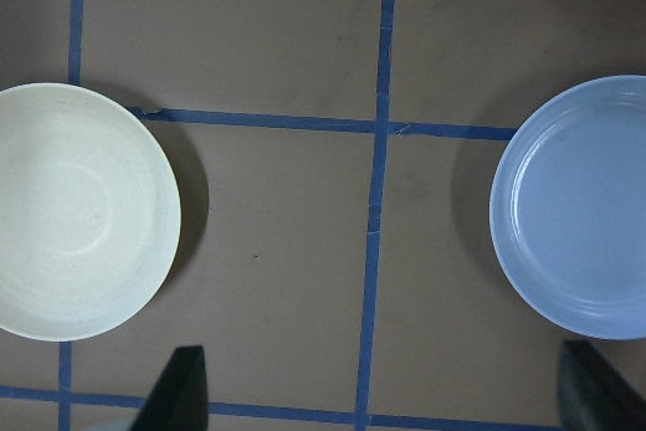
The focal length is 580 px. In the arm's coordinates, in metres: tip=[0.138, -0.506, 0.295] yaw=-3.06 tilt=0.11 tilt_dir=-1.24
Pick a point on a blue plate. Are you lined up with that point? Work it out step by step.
Blue plate: at (610, 227)
Spot straight below the gripper: (362, 216)
Offset right in the image ~ 0.195 m
Offset up in the image ~ -0.012 m
Image right, in the arm's axes = (cos(yaw), sin(yaw)) = (cos(-3.06), sin(-3.06)) = (-0.997, -0.082)
Image up, in the arm's axes = (-sin(yaw), cos(yaw)) = (0.082, -0.997)
Move = offset right * image right + offset up * image up = 0.195 * (-0.997, -0.082) + (-0.012) * (0.082, -0.997) = (-0.195, -0.004) m
Target = tip + move = (0.138, -0.506) + (-0.195, -0.004) = (-0.057, -0.510) m
Distance to move = sqrt((-0.195)**2 + (-0.004)**2) = 0.195 m
Lined up (within 0.02 m)? 0.195 >= 0.02, so no
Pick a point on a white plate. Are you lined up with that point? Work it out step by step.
White plate: at (57, 209)
Spot straight below the gripper: (362, 216)
Offset right in the image ~ -0.244 m
Offset up in the image ~ 0.011 m
Image right, in the arm's axes = (cos(yaw), sin(yaw)) = (cos(-3.06), sin(-3.06)) = (-0.997, -0.082)
Image up, in the arm's axes = (-sin(yaw), cos(yaw)) = (0.082, -0.997)
Move = offset right * image right + offset up * image up = -0.244 * (-0.997, -0.082) + 0.011 * (0.082, -0.997) = (0.244, 0.009) m
Target = tip + move = (0.138, -0.506) + (0.244, 0.009) = (0.382, -0.497) m
Distance to move = sqrt(0.244**2 + 0.009**2) = 0.244 m
Lined up (within 0.02 m)? 0.244 >= 0.02, so no
